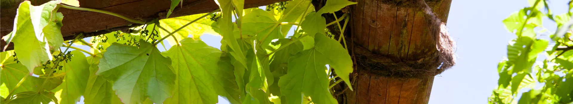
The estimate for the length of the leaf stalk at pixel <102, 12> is 11.8 cm.
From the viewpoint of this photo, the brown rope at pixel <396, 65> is 63.3 cm away.
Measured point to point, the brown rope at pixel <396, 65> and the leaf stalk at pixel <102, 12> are 44.7 cm apart.
